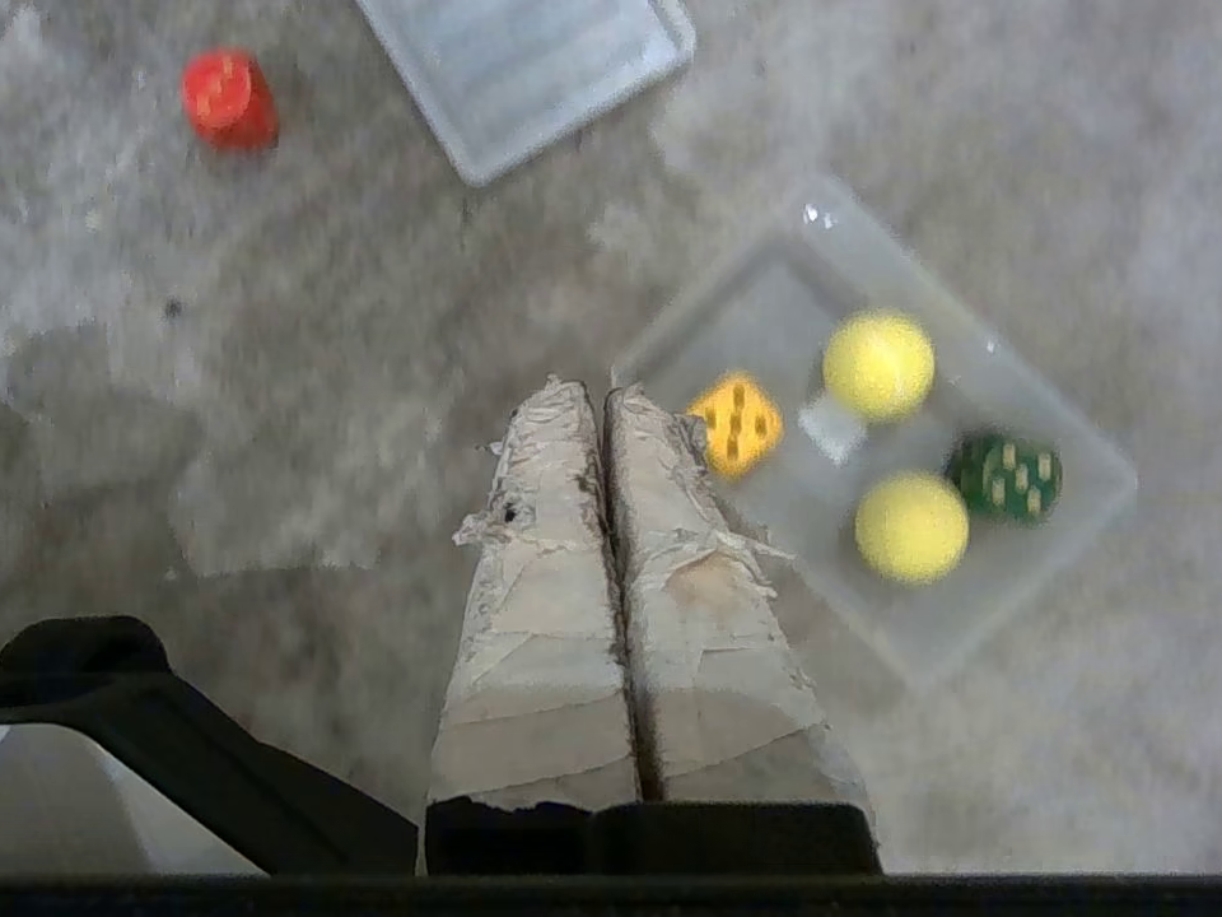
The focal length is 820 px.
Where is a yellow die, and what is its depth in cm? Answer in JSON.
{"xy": [735, 409], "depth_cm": 50.4}
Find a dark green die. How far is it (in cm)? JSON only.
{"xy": [1001, 466], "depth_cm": 49.2}
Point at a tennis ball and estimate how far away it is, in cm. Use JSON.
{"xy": [876, 358], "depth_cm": 49.3}
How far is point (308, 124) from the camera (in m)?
0.578
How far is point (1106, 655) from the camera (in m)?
0.539
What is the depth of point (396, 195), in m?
0.573
